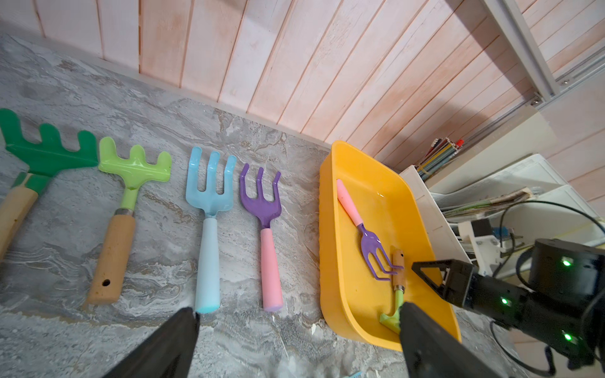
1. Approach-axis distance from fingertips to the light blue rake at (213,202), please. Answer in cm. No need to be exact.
Approximately 20 centimeters.
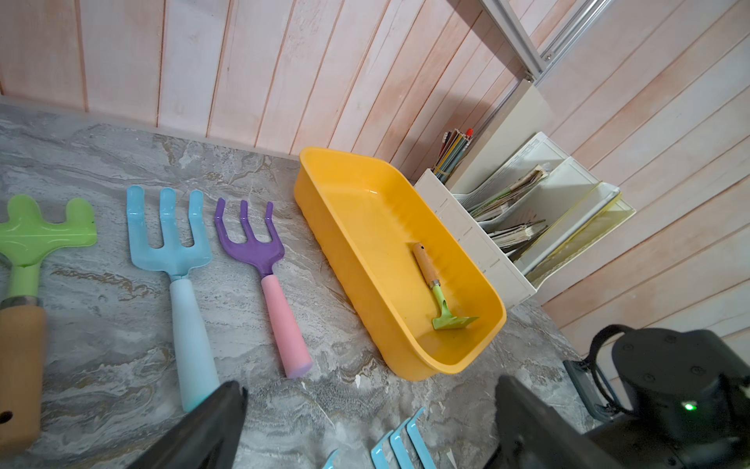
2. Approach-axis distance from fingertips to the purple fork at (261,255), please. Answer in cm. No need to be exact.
Approximately 21 centimeters.
